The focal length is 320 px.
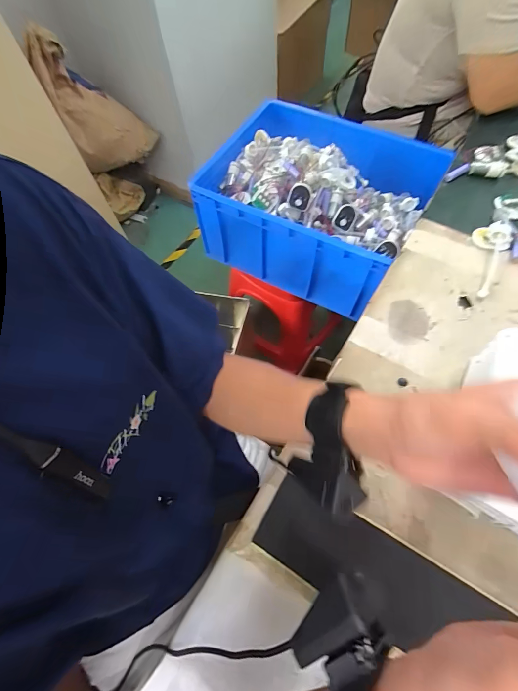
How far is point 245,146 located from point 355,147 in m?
0.304

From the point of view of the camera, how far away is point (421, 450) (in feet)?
0.665

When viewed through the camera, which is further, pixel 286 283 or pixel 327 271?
pixel 286 283

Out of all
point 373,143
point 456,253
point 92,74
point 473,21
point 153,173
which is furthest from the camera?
point 153,173

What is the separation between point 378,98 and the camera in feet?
2.939

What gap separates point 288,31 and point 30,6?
4.238 ft

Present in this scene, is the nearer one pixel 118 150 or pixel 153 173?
pixel 118 150

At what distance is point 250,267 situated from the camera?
856 millimetres

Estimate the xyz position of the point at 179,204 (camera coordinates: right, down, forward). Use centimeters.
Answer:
(-42.7, -75.5, 172.4)

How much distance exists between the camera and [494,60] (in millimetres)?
677

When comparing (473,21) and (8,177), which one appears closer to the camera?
(8,177)

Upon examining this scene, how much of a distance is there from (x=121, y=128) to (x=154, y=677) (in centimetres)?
159.7

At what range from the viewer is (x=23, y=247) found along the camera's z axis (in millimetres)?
180

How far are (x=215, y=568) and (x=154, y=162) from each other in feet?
5.906

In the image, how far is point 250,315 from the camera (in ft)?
3.415

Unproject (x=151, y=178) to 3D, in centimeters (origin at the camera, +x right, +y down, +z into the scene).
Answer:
(-59.4, -91.7, 177.2)

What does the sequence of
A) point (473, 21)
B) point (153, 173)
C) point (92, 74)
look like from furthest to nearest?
point (153, 173) > point (92, 74) > point (473, 21)

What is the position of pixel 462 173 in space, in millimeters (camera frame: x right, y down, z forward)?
(416, -351, 657)

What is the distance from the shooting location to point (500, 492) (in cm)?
19.4

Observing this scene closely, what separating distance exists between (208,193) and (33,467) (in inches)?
26.48

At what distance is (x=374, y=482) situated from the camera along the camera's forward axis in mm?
411

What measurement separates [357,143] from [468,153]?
299mm

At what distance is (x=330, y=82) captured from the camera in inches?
83.60
